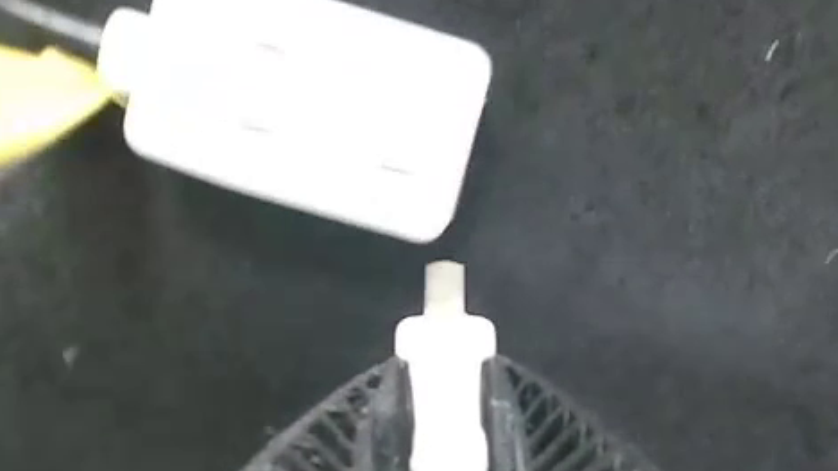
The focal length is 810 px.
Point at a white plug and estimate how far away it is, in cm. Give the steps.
Pixel: (285, 94)
Edges: (102, 41), (470, 149)
Size in the image = √((470 − 102)² + (149 − 41)²) = 384 px
Real size ≈ 5.8 cm
Distance = focal length × real size ÷ size in the image = 810 × 5.8 ÷ 384 = 12.2 cm
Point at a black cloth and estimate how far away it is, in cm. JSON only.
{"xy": [774, 214], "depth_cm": 14.0}
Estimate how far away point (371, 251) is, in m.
0.14
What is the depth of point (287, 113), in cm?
11.8
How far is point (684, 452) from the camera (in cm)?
14.6
